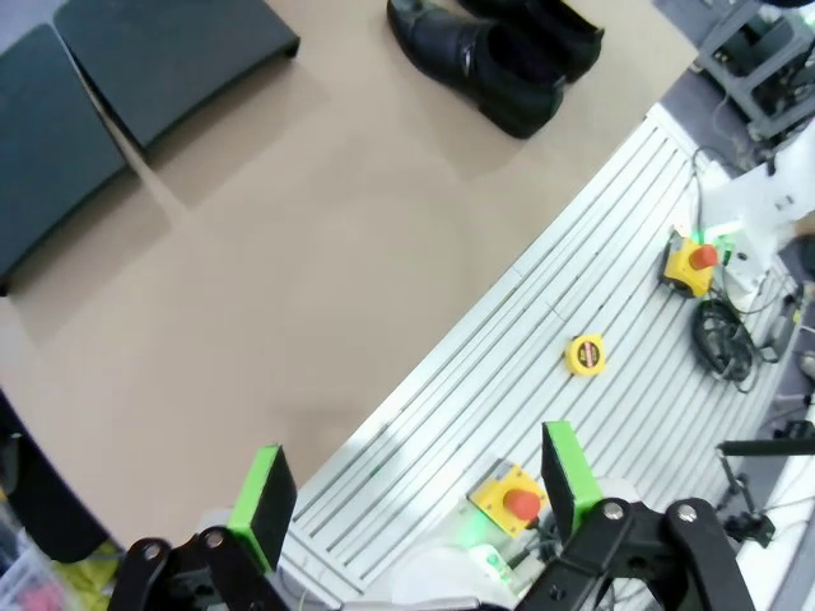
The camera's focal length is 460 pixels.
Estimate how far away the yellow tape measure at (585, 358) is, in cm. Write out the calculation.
Physical size ≈ 6.0 cm
Opposite edges: (585, 335), (585, 376)
Size in pixels = 376 − 335 = 41 px
Depth = focal length × physical size / size in pixels = 460 × 6.0 / 41 = 67.3 cm
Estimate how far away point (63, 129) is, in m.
0.359
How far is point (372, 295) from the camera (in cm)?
48.1
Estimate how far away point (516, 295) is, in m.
0.663
